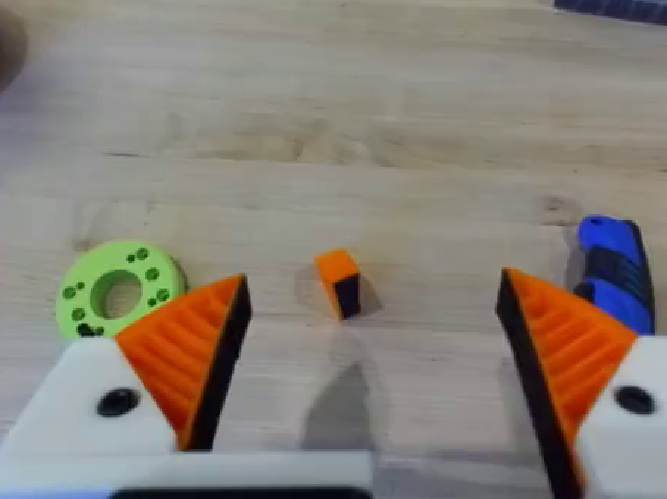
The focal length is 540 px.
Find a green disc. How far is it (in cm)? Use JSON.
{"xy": [118, 261], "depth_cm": 40.6}
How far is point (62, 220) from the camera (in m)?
0.440
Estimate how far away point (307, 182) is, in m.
0.453
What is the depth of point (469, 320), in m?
0.409
